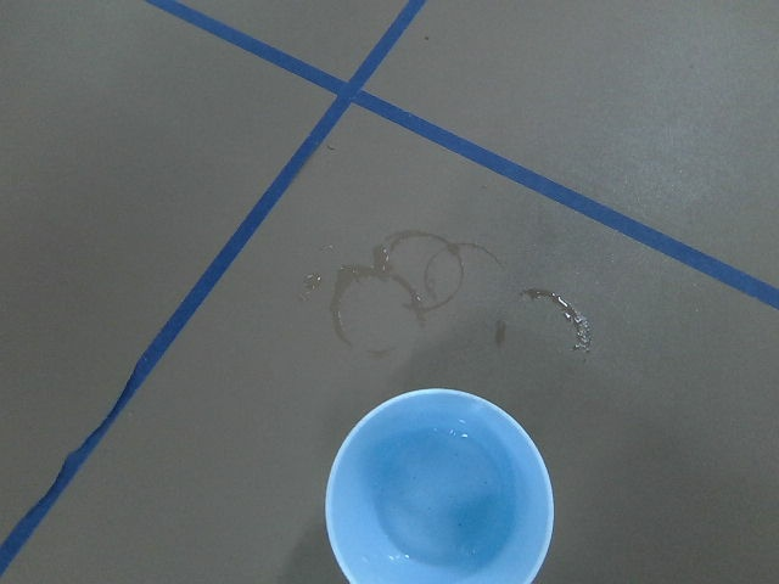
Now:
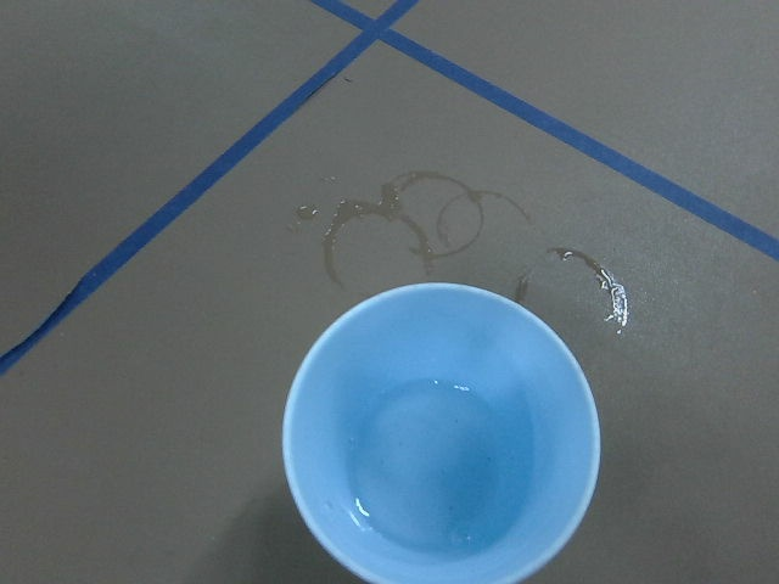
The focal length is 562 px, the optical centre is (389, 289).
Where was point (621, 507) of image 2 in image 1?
[593, 506]
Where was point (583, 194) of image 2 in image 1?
[547, 235]
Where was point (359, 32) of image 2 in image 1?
[334, 97]
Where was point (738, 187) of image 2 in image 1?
[681, 213]
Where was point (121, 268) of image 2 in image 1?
[166, 350]
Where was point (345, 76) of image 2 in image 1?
[327, 144]
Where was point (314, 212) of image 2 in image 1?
[318, 280]
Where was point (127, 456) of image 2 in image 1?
[202, 509]
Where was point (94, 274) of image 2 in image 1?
[145, 358]
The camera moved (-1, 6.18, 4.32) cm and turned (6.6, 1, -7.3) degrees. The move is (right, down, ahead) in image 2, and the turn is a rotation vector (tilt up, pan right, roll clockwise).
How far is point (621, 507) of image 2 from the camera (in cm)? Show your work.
Same point in image 1: (593, 506)
Lens distortion: small
With the camera's turn undone = (593, 506) rotated by (-6.6, -1, 7.3) degrees = (558, 608)
Parallax in y = 608 - 507 = 101 px
Pixels from centre = 608 - 289 = 319 px
Depth = (focal length × move down - pixels from centre × move ahead) / parallax = (562 × 6.18 - 319 × 4.32) / 101 = (3473.16 - 1378.08) / 101 = 2095.08 / 101 = 20.7 cm
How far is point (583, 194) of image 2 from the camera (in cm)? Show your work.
Same point in image 1: (547, 235)
Lens distortion: small
With the camera's turn undone = (547, 235) rotated by (-6.6, -1, 7.3) degrees = (538, 320)
Parallax in y = 320 - 194 = 126 px
Pixels from centre = 320 - 289 = 31 px
Depth = (focal length × move down - pixels from centre × move ahead) / parallax = (562 × 6.18 - 31 × 4.32) / 126 = (3473.16 - 133.92) / 126 = 3339.24 / 126 = 26.5 cm
